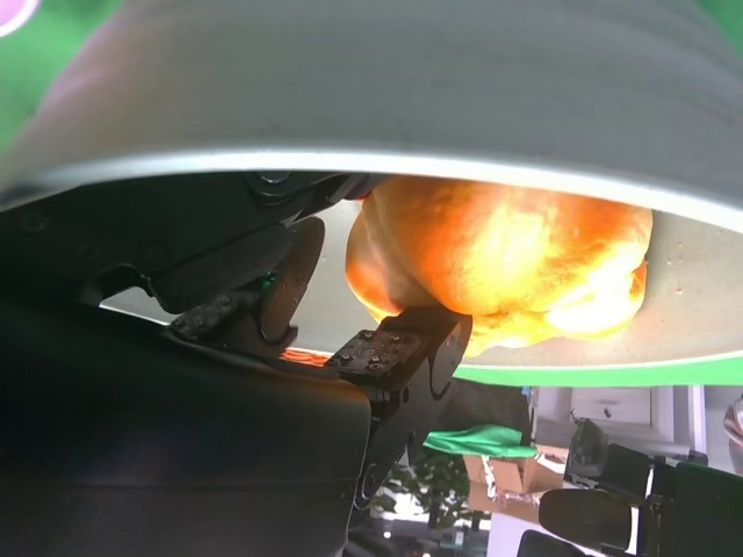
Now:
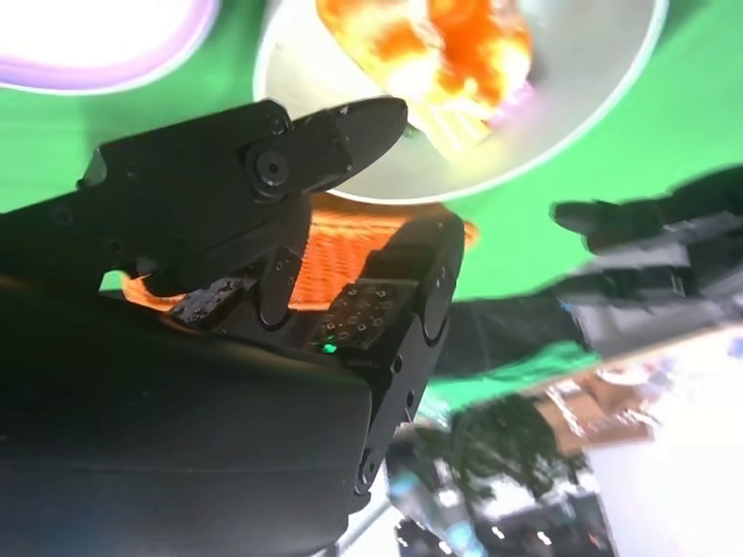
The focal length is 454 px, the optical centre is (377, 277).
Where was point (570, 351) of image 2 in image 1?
[510, 438]
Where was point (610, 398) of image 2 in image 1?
[534, 478]
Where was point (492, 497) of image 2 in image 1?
[393, 511]
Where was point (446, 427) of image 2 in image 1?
hidden
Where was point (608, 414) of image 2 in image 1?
[527, 492]
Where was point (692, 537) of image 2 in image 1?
out of view
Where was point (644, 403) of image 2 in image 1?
hidden
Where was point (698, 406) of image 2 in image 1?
hidden
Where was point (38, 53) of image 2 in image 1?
out of view
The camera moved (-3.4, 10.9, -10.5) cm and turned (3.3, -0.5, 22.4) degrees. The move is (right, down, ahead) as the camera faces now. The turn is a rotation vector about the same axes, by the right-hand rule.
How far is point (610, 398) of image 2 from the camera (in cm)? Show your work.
In image 1: (534, 478)
Lens distortion: small
With the camera's turn undone = (534, 478) rotated by (-3.3, 0.5, -22.4) degrees = (614, 431)
Parallax in y = 431 - 398 = 33 px
Pixels from centre = 431 - 277 = 154 px
Depth = (focal length · move down - pixels from centre · move ahead) / parallax = (454 · 10.9 - 154 · (-10.5)) / 33 = (4948.6 - (-1617)) / 33 = 6565.6 / 33 = 199.0 cm
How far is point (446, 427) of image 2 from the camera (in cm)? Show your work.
In image 1: hidden, so can't triangulate
Depth by eye ≈ 106.3 cm
